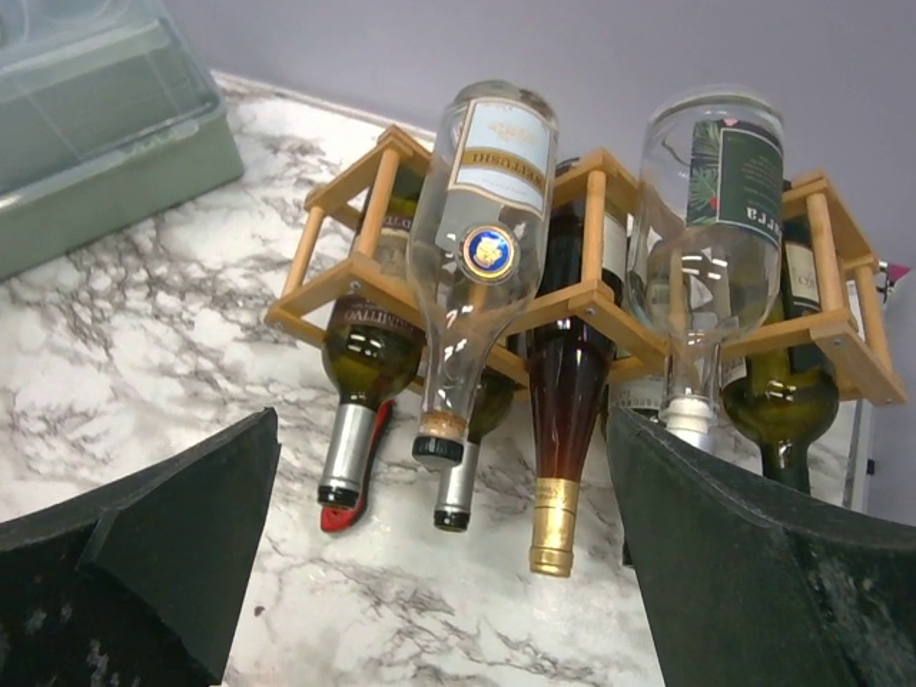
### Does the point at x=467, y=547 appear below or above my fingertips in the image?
below

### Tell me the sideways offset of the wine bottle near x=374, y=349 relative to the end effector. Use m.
left: 0.055 m

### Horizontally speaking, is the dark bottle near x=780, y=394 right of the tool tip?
yes

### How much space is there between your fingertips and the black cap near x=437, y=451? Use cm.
15.6 cm

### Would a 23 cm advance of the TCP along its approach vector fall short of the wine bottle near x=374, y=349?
no

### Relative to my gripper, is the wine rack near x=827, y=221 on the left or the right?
right

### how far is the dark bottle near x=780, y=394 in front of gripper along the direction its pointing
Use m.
0.141 m

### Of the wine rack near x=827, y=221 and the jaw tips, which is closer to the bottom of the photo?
the jaw tips

